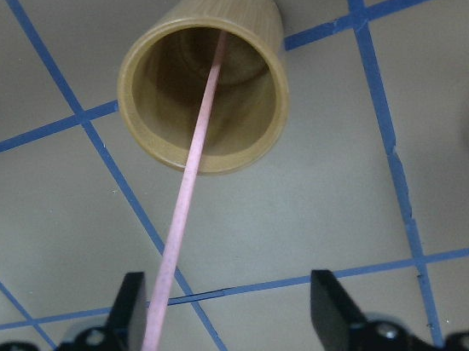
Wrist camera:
Q1. Is the pale-pink chopstick at a distance of less than 0.06 m from the tips of the gripper fingers? Answer yes or no.
A1. yes

